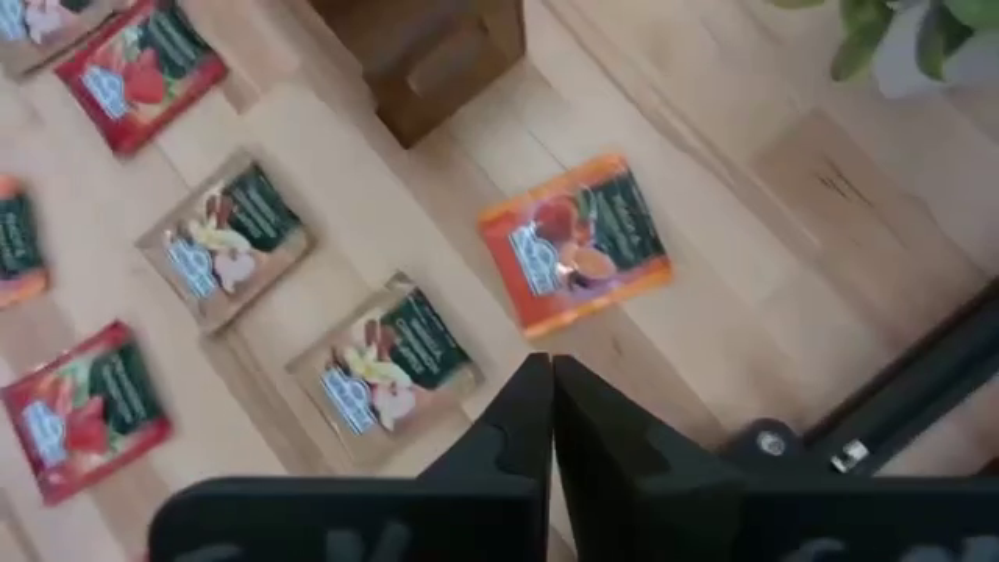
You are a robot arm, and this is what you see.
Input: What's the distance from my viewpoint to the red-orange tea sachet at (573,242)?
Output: 23.9 centimeters.
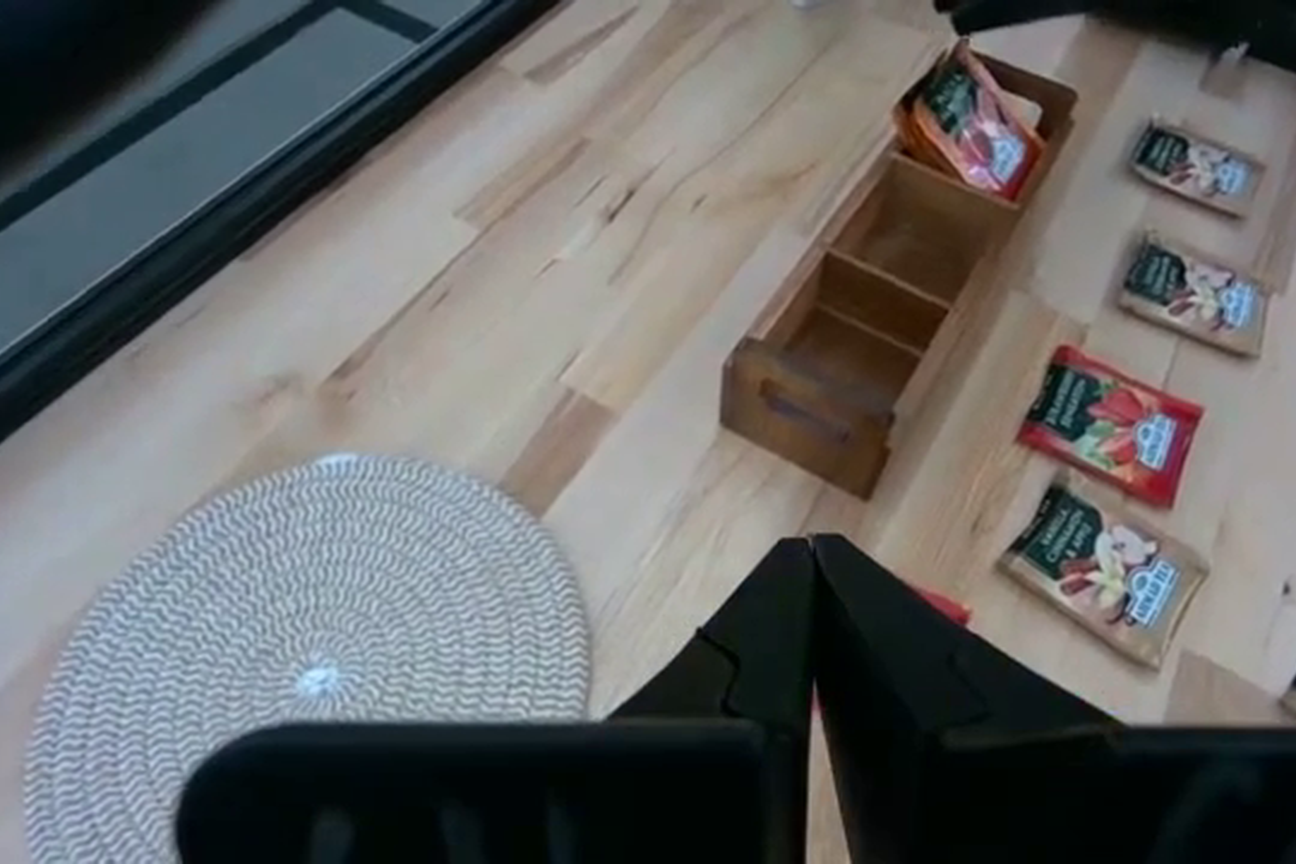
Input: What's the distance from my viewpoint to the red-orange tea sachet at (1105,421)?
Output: 37.3 centimeters.
